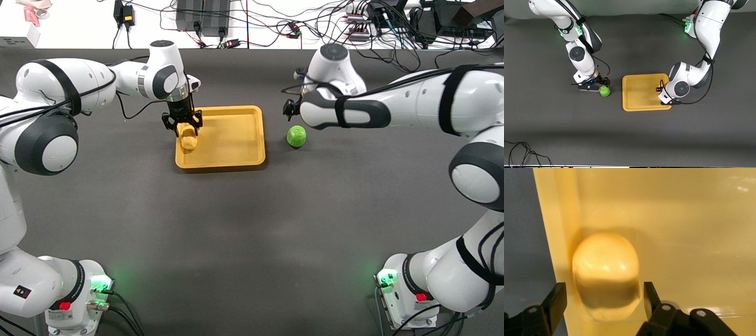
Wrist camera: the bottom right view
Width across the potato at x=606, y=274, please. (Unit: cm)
5.6 cm
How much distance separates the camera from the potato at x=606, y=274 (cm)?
14.1 cm
